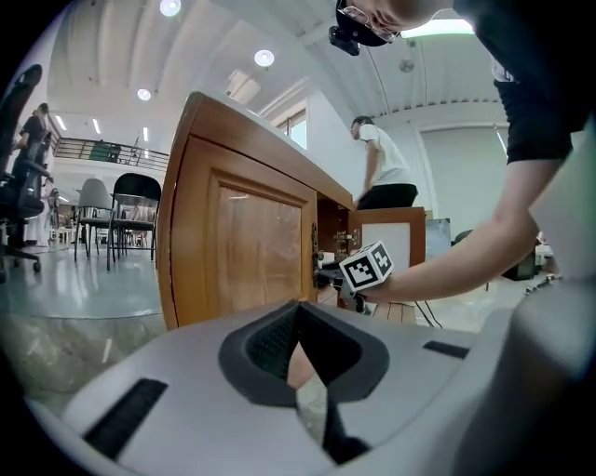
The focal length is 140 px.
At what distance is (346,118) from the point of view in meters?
1.897

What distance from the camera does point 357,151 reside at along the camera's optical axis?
235.0 centimetres

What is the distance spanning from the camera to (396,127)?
183.1 cm

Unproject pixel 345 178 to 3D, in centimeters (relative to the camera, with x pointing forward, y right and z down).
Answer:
(251.4, 94.3, -110.8)

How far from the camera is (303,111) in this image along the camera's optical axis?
12.115 feet

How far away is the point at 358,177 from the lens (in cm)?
235.5

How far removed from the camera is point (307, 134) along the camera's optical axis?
3.111 meters

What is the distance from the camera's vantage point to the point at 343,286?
1.017 ft

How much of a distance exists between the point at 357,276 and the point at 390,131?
2993 mm

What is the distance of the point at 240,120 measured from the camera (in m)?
0.171

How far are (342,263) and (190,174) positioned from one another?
0.306 metres

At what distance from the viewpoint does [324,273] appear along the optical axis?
13.63 inches

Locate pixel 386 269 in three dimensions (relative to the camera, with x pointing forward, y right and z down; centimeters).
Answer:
(26.7, 19.0, 7.3)

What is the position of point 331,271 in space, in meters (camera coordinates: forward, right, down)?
(0.355, 0.092, 0.094)

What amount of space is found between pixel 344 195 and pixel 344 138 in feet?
9.491

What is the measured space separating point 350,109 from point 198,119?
2.963m

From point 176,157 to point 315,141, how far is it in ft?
11.838

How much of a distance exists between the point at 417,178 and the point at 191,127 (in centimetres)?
269.6
